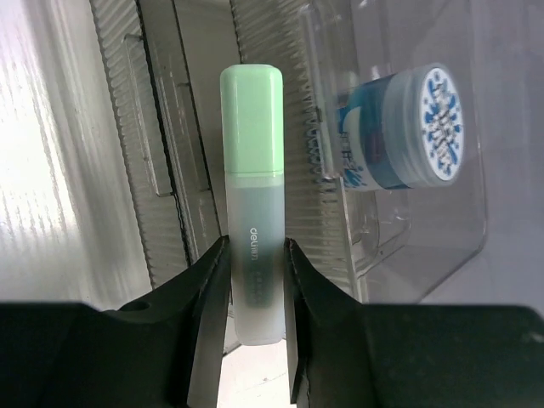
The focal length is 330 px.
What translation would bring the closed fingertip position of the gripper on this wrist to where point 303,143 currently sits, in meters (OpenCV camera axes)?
(0.021, -0.046, 0.002)

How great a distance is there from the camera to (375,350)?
0.106 ft

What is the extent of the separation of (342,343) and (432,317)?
1.4 cm

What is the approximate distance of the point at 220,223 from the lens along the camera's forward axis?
0.222 m

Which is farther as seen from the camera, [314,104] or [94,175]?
[94,175]

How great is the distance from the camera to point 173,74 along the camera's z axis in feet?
0.695

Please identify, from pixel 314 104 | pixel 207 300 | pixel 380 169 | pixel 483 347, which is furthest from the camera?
pixel 380 169

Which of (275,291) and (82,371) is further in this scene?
(275,291)

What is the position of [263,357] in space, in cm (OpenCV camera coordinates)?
(-0.8, 14.5, 32.5)

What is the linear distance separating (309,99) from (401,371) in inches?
5.04

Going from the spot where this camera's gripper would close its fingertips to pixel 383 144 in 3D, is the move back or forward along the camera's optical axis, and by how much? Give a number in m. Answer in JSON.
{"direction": "forward", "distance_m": 0.019}

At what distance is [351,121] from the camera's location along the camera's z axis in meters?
0.178

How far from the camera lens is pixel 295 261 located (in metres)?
0.113

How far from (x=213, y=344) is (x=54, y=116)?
190mm

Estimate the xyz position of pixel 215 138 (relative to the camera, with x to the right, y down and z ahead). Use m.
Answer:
(-0.037, -0.045, 0.215)

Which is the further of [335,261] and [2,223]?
[2,223]

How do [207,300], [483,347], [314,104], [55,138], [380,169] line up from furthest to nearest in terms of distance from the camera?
[55,138] > [380,169] > [314,104] > [207,300] > [483,347]

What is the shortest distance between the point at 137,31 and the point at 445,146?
0.525 ft

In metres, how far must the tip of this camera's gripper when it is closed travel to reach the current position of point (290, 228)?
0.028

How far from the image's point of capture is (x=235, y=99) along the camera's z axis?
0.123 m

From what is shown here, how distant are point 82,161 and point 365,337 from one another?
0.761ft

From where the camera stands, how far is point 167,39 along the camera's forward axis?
0.211 m

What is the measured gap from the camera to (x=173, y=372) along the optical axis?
61 mm

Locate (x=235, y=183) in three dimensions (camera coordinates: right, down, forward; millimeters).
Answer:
(-14, -10, 130)

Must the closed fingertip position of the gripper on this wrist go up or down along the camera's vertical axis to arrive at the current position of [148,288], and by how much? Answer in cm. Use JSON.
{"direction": "down", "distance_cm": 4.3}

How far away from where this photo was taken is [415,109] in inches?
6.21
